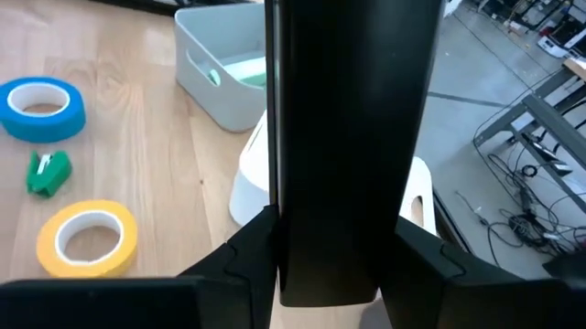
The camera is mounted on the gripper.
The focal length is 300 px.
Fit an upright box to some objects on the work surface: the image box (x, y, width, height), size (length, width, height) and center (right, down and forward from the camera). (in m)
green plastic clip: [27, 151, 45, 46]; [0.035, 0.026, 0.015]; [-0.202, 0.008, 0.246] m

